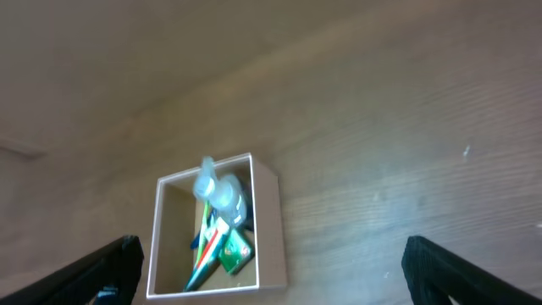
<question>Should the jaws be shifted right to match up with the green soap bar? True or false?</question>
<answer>false</answer>
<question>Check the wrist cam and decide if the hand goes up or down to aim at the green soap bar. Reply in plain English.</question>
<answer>Down, as the camera sees it.</answer>
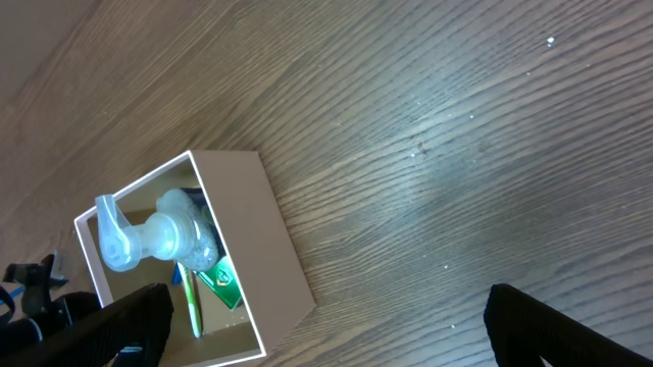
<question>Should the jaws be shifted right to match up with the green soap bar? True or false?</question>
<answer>false</answer>
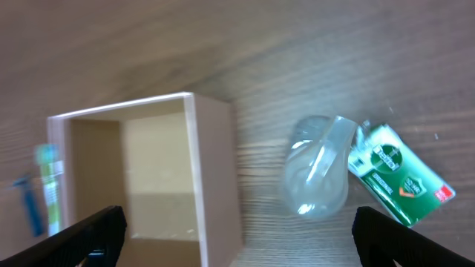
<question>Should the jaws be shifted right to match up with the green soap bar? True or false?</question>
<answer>true</answer>
